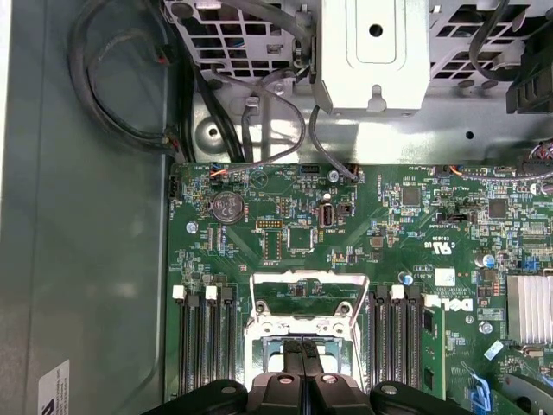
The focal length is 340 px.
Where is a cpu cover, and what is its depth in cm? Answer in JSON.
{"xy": [302, 327], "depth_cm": 21.9}
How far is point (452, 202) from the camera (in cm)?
22.8
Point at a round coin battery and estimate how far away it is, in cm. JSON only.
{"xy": [228, 207], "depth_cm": 22.5}
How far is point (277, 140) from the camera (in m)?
0.247
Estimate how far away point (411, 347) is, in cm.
22.0
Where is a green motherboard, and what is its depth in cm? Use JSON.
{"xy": [285, 233], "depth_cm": 22.9}
